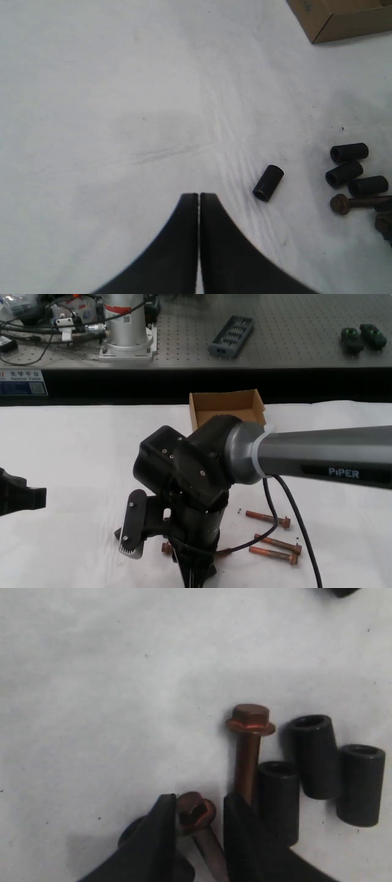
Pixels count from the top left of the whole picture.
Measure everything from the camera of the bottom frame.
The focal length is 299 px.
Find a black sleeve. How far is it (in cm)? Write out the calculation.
Pixel: (279, 800)
Edge pixels: (258, 803), (299, 803)
Apparent size = 299 − 258 = 41 px
Physical size ≈ 1.7 cm
Distance from the camera = focal length × physical size / apparent size = 299 × 1.7 / 41 = 12.4 cm
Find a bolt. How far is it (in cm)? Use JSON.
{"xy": [196, 810], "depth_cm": 12.1}
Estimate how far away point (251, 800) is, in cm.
12.7
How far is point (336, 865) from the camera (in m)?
0.160
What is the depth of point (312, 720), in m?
0.130
